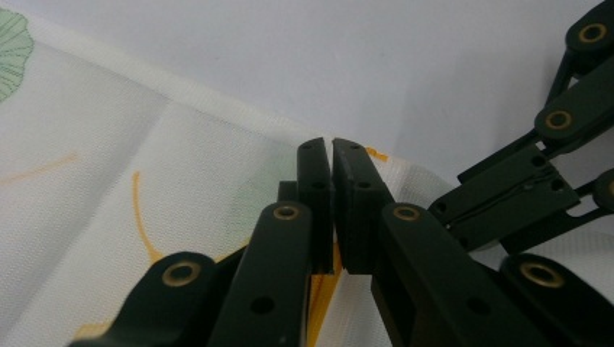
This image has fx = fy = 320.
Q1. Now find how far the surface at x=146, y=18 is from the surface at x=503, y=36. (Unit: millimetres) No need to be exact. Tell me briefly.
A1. ~166 mm

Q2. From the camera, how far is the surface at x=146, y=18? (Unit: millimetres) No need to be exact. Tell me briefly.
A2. 130 mm or so.

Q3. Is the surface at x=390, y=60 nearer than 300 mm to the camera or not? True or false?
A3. True.

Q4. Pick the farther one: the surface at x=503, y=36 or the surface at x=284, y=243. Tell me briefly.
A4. The surface at x=503, y=36 is further away.

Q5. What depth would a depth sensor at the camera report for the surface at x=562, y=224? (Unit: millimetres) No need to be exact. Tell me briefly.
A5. Close to 81 mm.

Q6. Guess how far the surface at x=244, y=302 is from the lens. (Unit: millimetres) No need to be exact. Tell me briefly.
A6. That's 44 mm.

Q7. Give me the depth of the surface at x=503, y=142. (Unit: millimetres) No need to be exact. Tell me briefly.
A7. Somewhere near 130 mm.

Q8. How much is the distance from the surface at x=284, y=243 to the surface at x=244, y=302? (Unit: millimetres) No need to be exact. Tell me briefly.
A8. They're about 14 mm apart.

